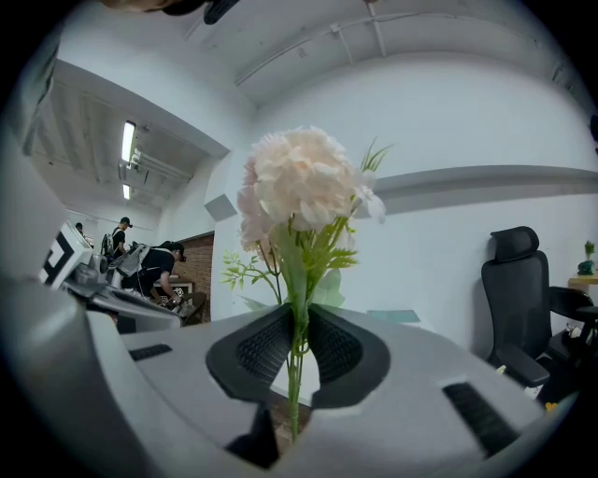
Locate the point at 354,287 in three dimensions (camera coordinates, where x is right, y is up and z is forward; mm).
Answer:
(318, -301, 768)

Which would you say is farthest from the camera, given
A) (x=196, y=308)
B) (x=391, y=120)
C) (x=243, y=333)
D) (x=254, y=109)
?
(x=254, y=109)

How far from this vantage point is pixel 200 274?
1.79 meters

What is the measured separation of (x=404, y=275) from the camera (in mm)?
645

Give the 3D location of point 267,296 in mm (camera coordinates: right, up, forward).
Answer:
(-250, -471, 1028)

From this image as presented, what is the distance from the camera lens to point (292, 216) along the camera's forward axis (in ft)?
0.29

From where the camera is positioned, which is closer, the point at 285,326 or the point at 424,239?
the point at 285,326

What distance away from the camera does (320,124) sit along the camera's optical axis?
0.93 meters

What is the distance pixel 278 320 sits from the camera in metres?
0.08

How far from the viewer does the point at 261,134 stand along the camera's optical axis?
1328mm

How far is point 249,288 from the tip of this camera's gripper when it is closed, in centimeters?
116.0

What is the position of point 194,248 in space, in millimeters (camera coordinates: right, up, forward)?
(-1749, -219, 2028)

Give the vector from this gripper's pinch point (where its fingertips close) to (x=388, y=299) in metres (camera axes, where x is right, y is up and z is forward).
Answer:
(0.489, -0.295, 0.554)

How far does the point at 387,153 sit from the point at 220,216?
1.43 meters

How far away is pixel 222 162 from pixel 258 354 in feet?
5.38

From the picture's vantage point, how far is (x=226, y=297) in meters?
1.05

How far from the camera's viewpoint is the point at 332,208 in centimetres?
8.5

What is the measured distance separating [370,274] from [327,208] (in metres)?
0.79

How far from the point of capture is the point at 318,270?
9.2 centimetres

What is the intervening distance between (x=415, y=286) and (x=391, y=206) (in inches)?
18.41

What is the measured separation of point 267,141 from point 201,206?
2345mm

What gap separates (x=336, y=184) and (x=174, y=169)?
13.064 ft

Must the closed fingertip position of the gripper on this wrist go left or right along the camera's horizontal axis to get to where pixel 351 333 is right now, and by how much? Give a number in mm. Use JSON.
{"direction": "right", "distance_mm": 33}

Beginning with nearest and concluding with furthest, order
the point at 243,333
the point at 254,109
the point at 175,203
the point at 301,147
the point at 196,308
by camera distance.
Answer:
the point at 243,333 → the point at 301,147 → the point at 196,308 → the point at 254,109 → the point at 175,203

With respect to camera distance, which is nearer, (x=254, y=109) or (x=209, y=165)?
(x=254, y=109)

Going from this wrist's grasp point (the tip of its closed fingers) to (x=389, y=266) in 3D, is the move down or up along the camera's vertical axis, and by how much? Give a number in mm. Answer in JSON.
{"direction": "down", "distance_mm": 118}

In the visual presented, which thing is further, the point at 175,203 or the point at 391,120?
the point at 175,203
